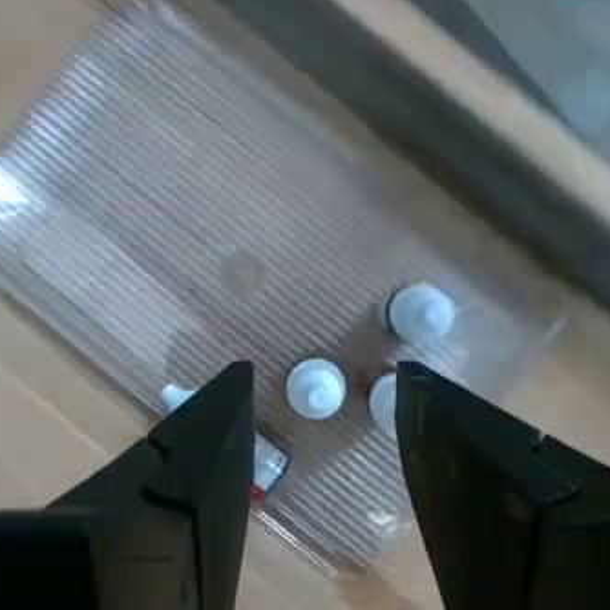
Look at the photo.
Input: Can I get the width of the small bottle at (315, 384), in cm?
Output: 2.1 cm
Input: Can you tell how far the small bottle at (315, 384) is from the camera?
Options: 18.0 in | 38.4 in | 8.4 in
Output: 8.4 in
